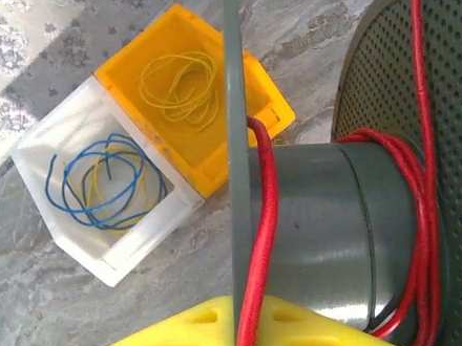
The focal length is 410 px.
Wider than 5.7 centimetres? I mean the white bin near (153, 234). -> yep
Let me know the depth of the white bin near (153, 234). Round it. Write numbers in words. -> thirty-nine centimetres
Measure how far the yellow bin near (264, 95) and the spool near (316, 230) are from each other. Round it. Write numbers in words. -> twenty-nine centimetres
